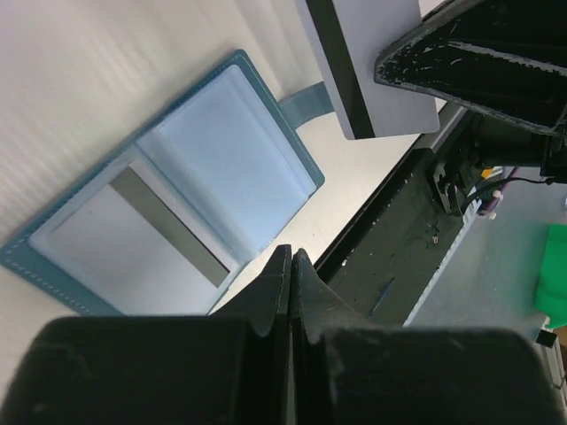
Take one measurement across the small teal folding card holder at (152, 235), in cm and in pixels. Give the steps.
Physical size ≈ 15.7 cm
Opposite edges: (70, 307), (288, 122)
Apparent size = √((288 − 70)² + (307 − 122)²) = 286 px
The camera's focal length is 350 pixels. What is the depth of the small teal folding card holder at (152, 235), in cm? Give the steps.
Distance from the camera = focal length × physical size / apparent size = 350 × 15.7 / 286 = 19.2 cm
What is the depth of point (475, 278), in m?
0.437
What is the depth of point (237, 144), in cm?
20.1
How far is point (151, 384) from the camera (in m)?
0.030
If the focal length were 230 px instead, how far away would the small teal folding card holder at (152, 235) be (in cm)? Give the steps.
Distance from the camera = focal length × physical size / apparent size = 230 × 15.7 / 286 = 12.6 cm
